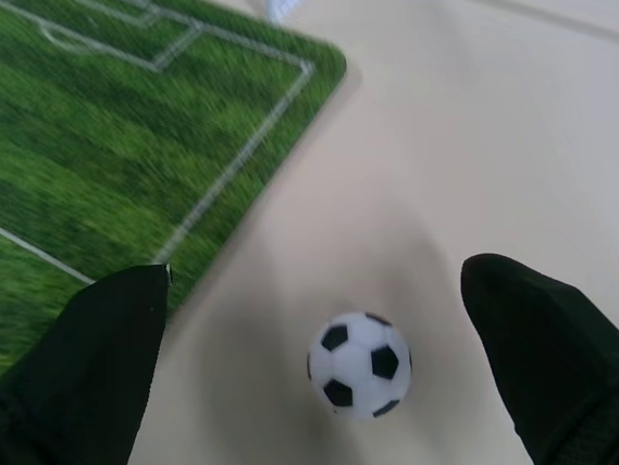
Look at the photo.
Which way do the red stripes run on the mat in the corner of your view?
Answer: The mat isn't red-striped; it's green with white lines.
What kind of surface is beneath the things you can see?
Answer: They are on a smooth, plain, off-white surface.
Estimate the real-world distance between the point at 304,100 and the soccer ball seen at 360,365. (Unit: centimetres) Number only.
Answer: 9.6
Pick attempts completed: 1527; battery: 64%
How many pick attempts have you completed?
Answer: 1527 pick attempts
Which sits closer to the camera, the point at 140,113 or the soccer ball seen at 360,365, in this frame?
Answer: soccer ball seen at 360,365
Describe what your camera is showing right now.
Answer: A small black and white soccer ball sits on a pale surface between two dark gripper fingers. To the upper left is a green mat printed like a soccer pitch with white lines, and a bit of something pale bluish shows at the top edge.
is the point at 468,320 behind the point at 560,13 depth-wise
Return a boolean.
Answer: False
